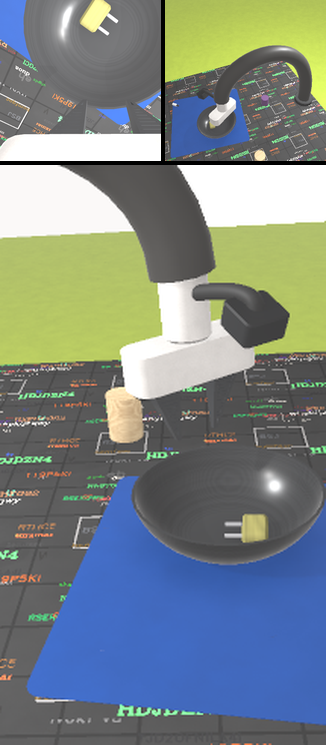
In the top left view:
[request] Need to align with the charger: what's my horizontal and vertical correction? Measure in cm. No need to be exact.
[reply] That's 1 centimeter left and 7 centimeters up.
[request] 13 centimeters forward along the gripper axis — would that still leave it short of the charger?
[reply] no
